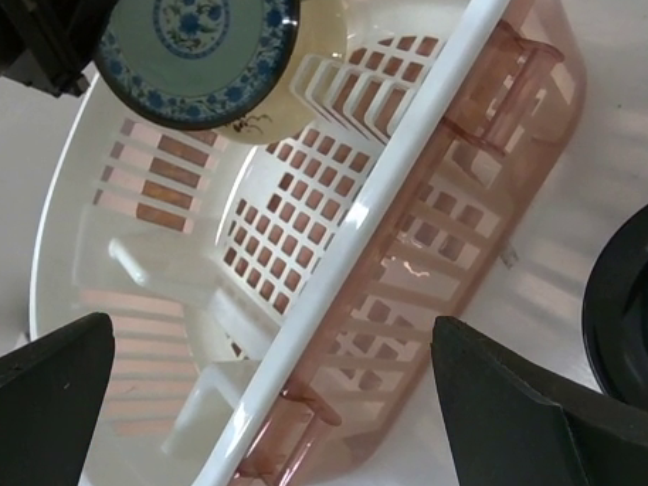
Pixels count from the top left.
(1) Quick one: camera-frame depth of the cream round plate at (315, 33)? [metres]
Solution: 0.455 metres
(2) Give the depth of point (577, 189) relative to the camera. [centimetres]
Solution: 34.3 centimetres
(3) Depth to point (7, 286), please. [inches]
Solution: 29.4 inches
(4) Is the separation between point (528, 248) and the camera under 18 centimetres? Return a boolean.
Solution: false
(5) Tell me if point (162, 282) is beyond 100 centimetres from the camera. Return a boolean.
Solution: false
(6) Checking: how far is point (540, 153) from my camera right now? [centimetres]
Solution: 32.6 centimetres
